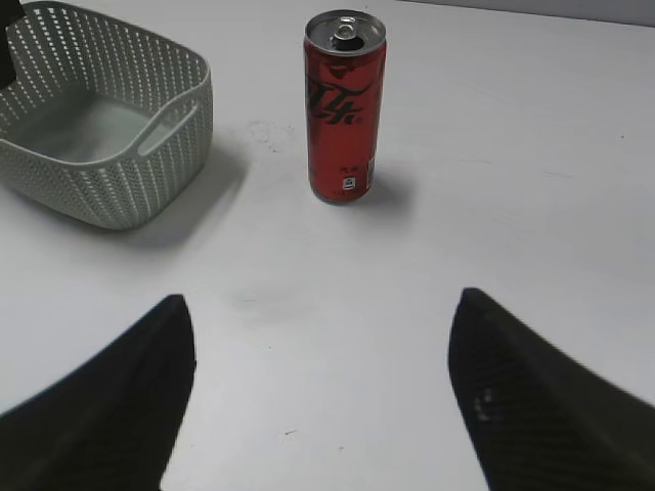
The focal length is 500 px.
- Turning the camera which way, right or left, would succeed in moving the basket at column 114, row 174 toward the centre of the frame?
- Left.
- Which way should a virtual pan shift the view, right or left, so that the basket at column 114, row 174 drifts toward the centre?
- Left.
